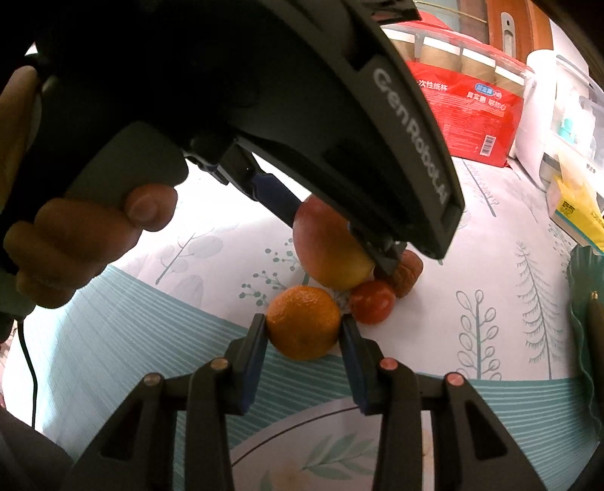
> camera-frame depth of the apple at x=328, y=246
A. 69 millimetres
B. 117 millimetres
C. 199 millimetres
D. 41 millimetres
B
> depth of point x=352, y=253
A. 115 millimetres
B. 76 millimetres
A
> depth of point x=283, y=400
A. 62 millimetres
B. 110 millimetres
B
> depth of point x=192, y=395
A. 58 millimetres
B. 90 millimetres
A
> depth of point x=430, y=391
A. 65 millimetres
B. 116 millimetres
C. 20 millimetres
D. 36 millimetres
A
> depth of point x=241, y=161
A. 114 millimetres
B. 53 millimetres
A
